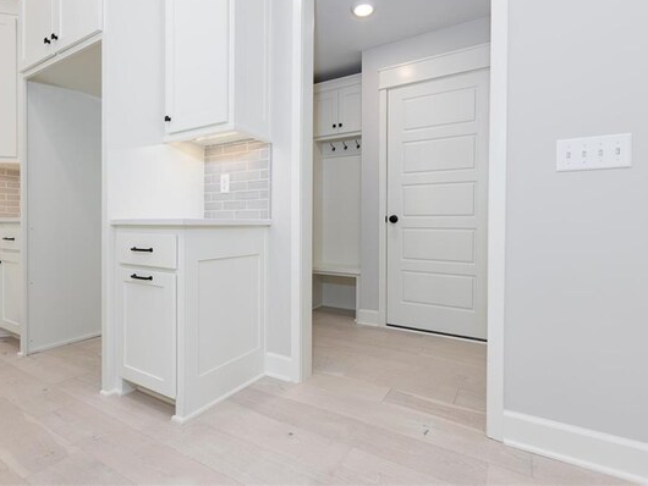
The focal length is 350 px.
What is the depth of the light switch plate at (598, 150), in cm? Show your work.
Edges: (555, 155), (632, 150)
Real span ≈ 27.4 cm
Apparent span = sqrt((632 - 555)^2 + (155 - 150)^2) = 77 px
Distance = focal length * real span / apparent span = 350 * 27.4 / 77 = 124.5 cm
